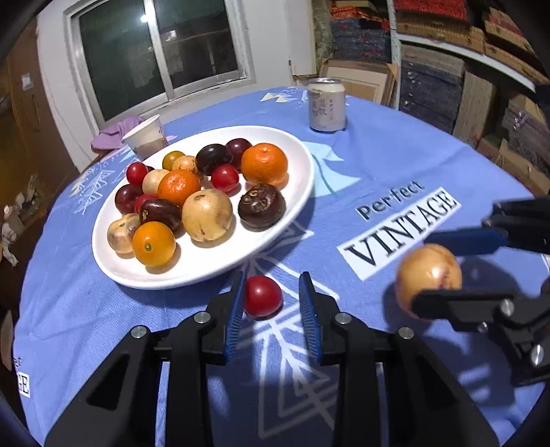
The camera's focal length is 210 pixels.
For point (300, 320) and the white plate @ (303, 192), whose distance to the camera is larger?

The white plate @ (303, 192)

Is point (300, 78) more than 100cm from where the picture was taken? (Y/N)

Y

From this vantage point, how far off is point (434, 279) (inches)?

3.1in

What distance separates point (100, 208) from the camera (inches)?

10.8in

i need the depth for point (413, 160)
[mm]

237mm

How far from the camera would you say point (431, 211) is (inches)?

6.8in

